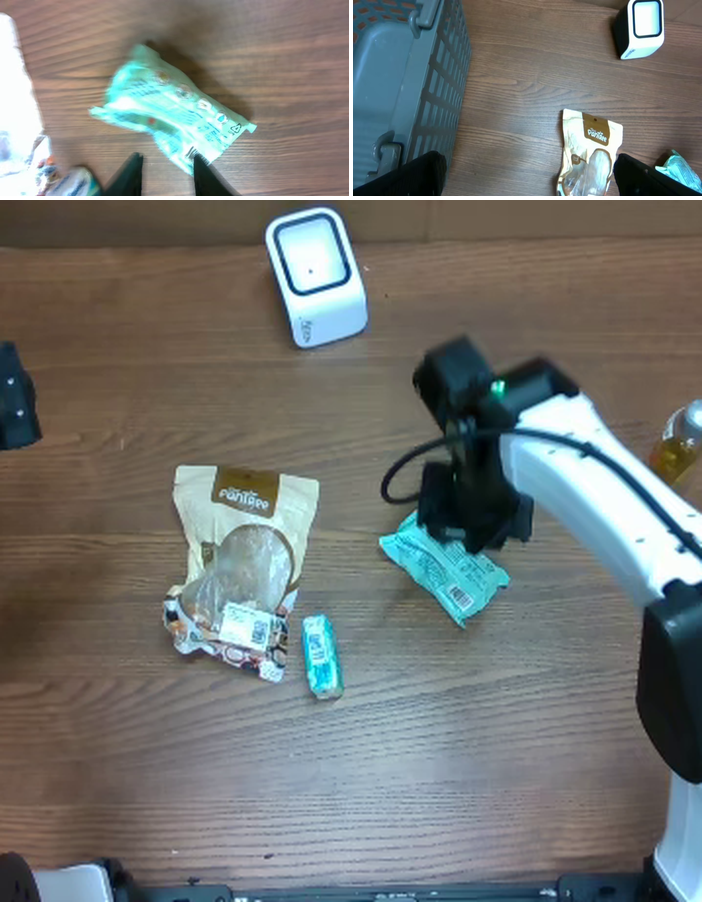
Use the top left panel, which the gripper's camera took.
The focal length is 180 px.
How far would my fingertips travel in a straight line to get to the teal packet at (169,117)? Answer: roughly 47mm
